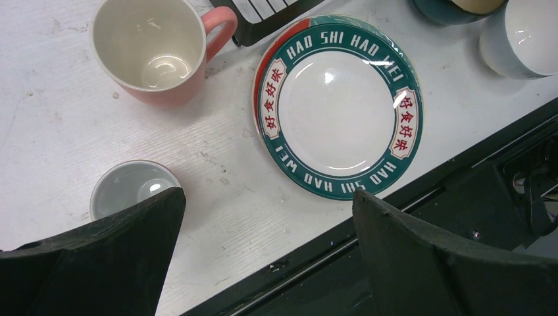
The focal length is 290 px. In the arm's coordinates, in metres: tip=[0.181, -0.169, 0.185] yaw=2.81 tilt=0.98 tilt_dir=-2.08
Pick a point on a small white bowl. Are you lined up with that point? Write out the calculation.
Small white bowl: at (136, 187)
Where the gripper would land if lowered vertically: (234, 187)
Gap right in the image: about -0.102 m
Gap up in the image: about 0.001 m
Image right, in the arm's axes = (cos(yaw), sin(yaw)) = (cos(2.81), sin(2.81)) = (-0.946, 0.326)
Image up, in the arm's axes = (-sin(yaw), cos(yaw)) = (-0.326, -0.946)
Move = gap right * image right + gap up * image up = -0.102 * (-0.946, 0.326) + 0.001 * (-0.326, -0.946) = (0.096, -0.034) m
Target = tip + move = (0.181, -0.169) + (0.096, -0.034) = (0.277, -0.203) m
Length of the move = sqrt(0.096^2 + (-0.034)^2) = 0.102 m
Lined up (within 0.02 m)? 0.102 >= 0.02, so no
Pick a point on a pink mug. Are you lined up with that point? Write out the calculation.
Pink mug: at (148, 34)
Where the gripper would land if lowered vertically: (234, 187)
Gap right in the image: about -0.085 m
Gap up in the image: about 0.138 m
Image right, in the arm's axes = (cos(yaw), sin(yaw)) = (cos(2.81), sin(2.81)) = (-0.946, 0.326)
Image up, in the arm's axes = (-sin(yaw), cos(yaw)) = (-0.326, -0.946)
Move = gap right * image right + gap up * image up = -0.085 * (-0.946, 0.326) + 0.138 * (-0.326, -0.946) = (0.035, -0.158) m
Target = tip + move = (0.181, -0.169) + (0.035, -0.158) = (0.216, -0.327) m
Length of the move = sqrt(0.035^2 + (-0.158)^2) = 0.162 m
Lined up (within 0.02 m)? 0.162 >= 0.02, so no
